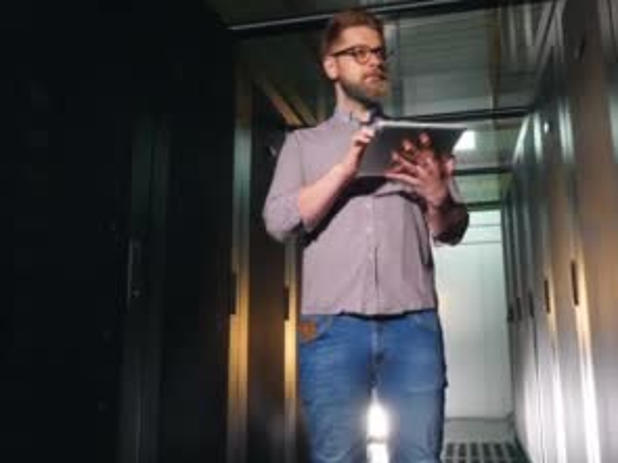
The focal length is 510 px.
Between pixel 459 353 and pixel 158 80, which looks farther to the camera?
pixel 459 353

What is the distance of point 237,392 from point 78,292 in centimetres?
97

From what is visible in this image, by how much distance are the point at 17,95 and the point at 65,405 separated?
66cm

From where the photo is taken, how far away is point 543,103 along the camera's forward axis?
219 centimetres

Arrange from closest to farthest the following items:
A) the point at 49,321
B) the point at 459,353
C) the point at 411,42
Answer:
1. the point at 49,321
2. the point at 411,42
3. the point at 459,353

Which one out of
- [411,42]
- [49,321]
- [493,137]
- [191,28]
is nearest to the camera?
[49,321]

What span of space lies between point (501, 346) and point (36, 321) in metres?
6.10

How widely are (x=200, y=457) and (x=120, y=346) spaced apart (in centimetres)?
58

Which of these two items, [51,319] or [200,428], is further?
[200,428]

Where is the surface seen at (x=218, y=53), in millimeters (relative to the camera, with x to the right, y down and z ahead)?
(-337, -694, 2109)

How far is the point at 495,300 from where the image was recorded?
640cm

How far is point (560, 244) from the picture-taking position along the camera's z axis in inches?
78.6

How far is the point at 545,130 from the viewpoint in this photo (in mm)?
2183

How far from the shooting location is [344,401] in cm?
127

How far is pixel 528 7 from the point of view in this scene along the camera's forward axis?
3.20m

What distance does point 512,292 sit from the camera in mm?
4102

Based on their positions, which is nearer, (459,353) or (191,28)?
(191,28)

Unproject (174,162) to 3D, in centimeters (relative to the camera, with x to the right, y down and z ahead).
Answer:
(-41, -21, 169)

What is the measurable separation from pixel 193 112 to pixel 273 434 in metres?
1.49

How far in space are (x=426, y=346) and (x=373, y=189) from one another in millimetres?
440

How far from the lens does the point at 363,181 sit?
1393 millimetres

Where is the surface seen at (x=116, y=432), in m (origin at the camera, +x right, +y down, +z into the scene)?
(-0.46, 0.50, 1.31)

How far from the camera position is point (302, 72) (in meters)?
4.02
